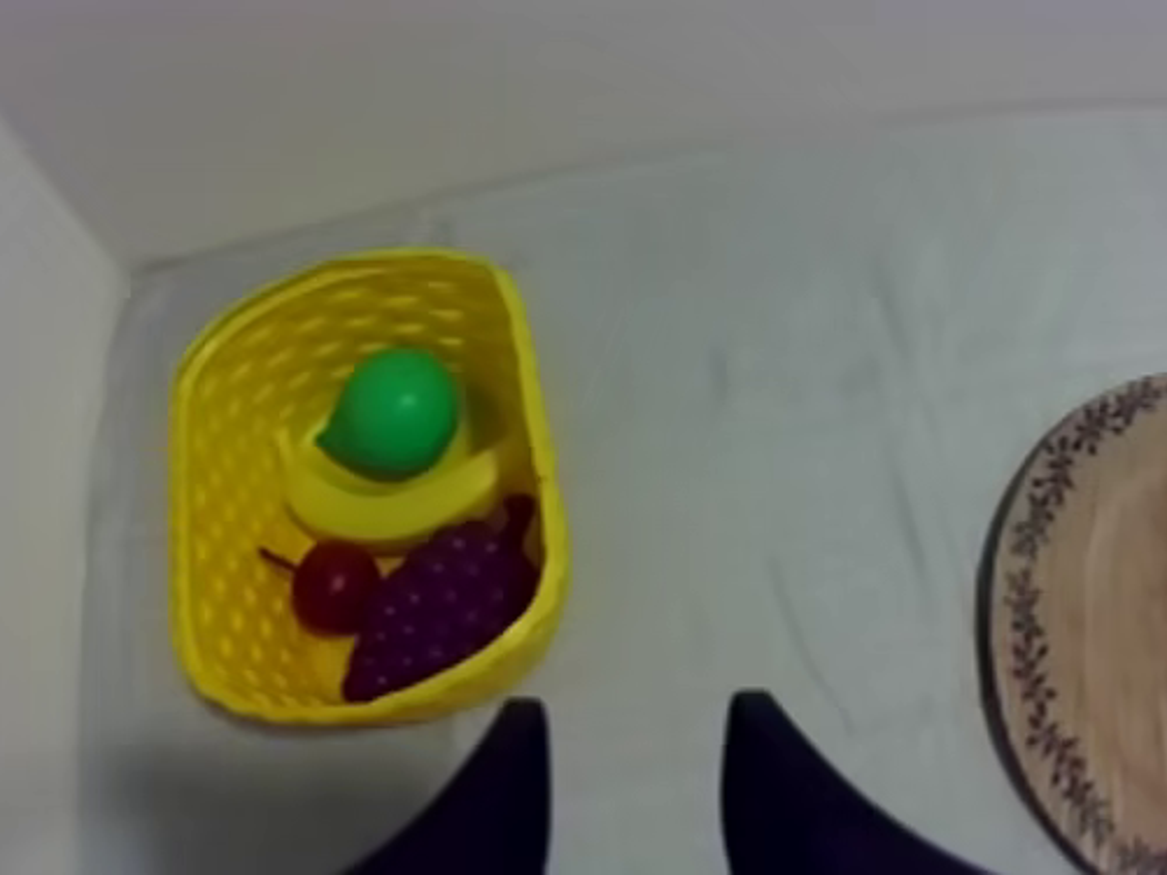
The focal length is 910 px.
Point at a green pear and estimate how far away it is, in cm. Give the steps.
Location: (394, 410)
Endpoints: (363, 476), (430, 353)
Size in pixels = √((430 - 363)² + (476 - 353)²) = 140 px
Actual size ≈ 7.6 cm
Depth = focal length · actual size / size in pixels = 910 · 7.6 / 140 = 49.4 cm
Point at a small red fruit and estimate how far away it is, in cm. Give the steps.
Location: (334, 589)
Endpoints: (318, 542), (331, 634)
Size in pixels = √((331 - 318)² + (634 - 542)²) = 93 px
Actual size ≈ 4.9 cm
Depth = focal length · actual size / size in pixels = 910 · 4.9 / 93 = 47.9 cm
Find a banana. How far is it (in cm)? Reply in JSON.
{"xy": [397, 494], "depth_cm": 46.4}
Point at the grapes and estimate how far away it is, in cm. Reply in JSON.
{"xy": [443, 601], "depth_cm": 42.9}
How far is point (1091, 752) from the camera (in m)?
0.40
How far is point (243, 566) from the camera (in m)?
0.43
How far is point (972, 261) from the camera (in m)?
0.53
